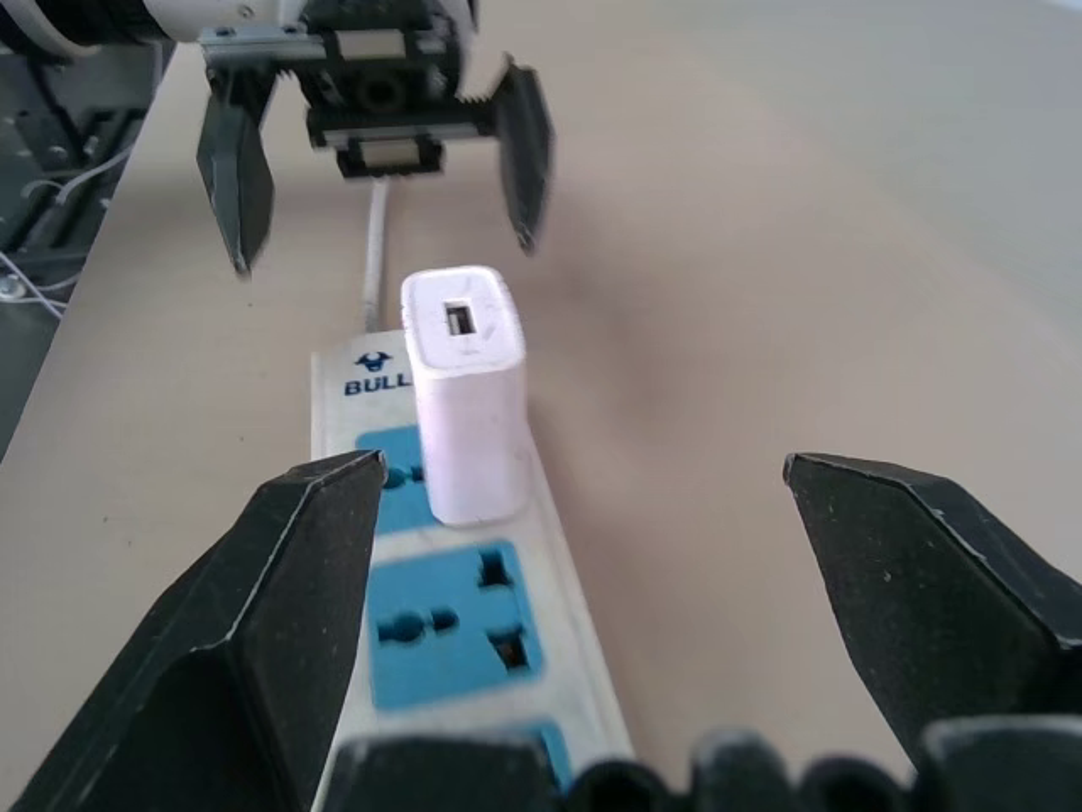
Input: Can you estimate how wide the white charger at (460, 317) actually is? Use inches. Leave out the unit.
Output: 1
Input: Say how far the white charger at (460, 317) is from the power strip at (479, 638). Use inches. Leave out the unit.
Output: 3
Input: I'd like the distance from the camera to the white charger at (460, 317). Use inches. Leave out the unit.
Output: 6
